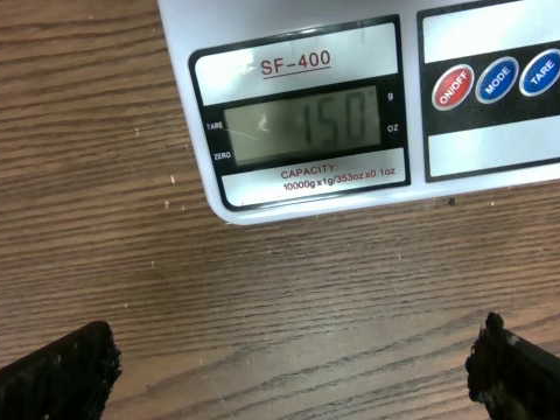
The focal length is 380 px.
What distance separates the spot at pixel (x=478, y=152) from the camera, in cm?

Around 12.8cm.

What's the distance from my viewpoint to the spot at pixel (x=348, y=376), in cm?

Around 17.2cm.

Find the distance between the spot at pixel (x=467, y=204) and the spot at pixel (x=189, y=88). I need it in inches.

Around 4.5in.

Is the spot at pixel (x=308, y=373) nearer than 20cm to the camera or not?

Yes.

